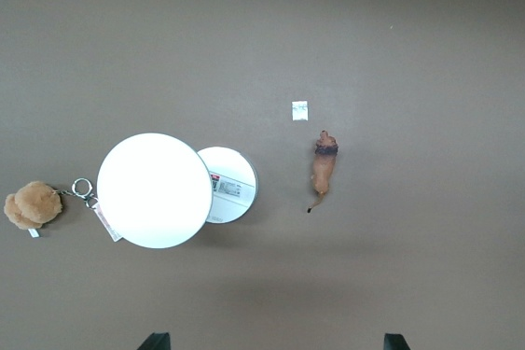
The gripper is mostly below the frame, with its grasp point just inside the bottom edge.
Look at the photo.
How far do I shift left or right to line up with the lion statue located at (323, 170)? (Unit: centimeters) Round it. 4 centimetres right
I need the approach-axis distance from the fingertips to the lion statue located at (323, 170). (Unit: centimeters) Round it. About 38 centimetres
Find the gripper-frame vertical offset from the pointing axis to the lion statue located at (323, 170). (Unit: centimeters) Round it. 8 centimetres up
